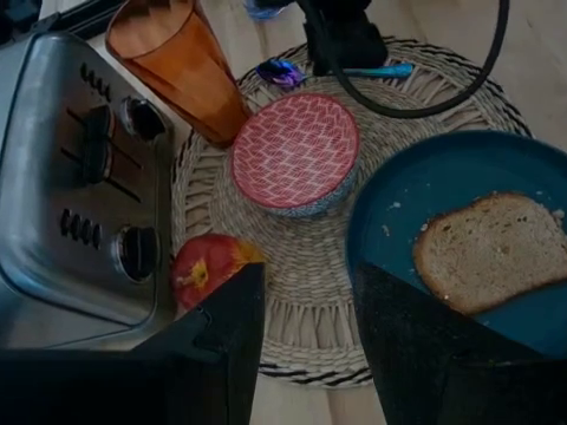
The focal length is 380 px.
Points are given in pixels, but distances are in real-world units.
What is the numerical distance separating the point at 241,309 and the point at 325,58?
0.934ft

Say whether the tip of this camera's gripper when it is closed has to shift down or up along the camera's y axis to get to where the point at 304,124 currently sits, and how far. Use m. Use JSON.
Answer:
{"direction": "up", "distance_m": 0.101}

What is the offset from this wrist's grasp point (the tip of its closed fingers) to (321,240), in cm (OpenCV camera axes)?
(2.7, 0.6, 25.4)

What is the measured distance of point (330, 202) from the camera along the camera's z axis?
13.02 inches

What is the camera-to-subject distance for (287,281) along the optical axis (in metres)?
0.36

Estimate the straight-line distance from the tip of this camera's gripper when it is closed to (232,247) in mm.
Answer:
202

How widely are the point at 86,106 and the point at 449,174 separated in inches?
12.80

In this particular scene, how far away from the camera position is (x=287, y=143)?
0.35 meters

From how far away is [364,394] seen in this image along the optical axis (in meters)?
0.30

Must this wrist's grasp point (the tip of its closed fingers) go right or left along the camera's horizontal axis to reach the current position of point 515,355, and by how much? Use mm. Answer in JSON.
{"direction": "right", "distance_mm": 26}

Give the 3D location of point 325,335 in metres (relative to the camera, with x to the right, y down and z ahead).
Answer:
(0.036, 0.107, 0.330)

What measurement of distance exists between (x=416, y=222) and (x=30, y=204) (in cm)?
30.2

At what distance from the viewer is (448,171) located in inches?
13.35

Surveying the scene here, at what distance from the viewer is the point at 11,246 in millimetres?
251

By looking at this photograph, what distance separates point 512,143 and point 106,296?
35.7 cm

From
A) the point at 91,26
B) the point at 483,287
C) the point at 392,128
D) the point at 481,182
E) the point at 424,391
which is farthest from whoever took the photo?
the point at 91,26

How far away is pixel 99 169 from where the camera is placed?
0.30 meters

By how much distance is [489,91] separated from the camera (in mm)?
373

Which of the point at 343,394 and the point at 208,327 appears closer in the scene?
the point at 208,327

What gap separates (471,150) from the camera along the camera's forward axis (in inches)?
13.09

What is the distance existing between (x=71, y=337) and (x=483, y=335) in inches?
15.80

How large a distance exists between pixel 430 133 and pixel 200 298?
0.26 meters

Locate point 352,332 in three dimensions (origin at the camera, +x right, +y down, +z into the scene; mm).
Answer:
(59, 102, 324)

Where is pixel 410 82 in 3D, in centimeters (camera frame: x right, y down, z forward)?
(13.4, -13.8, 40.5)

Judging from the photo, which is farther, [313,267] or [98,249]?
[313,267]

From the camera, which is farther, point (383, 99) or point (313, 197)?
point (383, 99)

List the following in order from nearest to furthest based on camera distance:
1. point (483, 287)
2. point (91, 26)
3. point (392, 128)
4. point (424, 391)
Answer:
point (424, 391) → point (483, 287) → point (392, 128) → point (91, 26)
